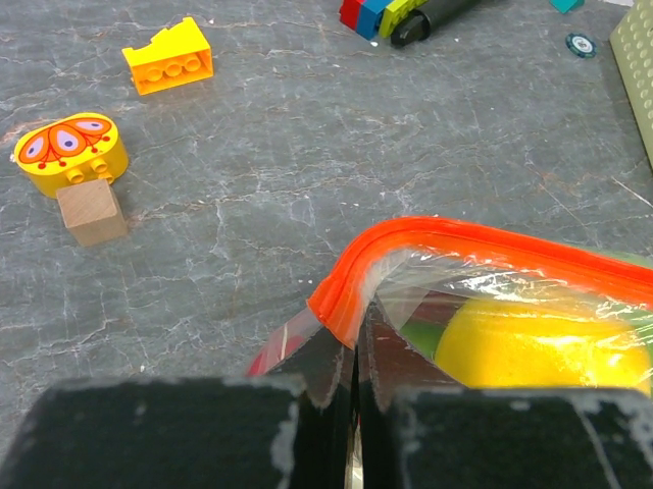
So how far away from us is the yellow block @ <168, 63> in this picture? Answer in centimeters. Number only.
35.2
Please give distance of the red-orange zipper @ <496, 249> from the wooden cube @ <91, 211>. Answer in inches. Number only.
10.2
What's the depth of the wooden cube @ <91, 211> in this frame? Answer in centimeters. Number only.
27.9
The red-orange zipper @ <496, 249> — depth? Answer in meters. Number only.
0.136
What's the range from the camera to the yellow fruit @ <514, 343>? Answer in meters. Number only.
0.147
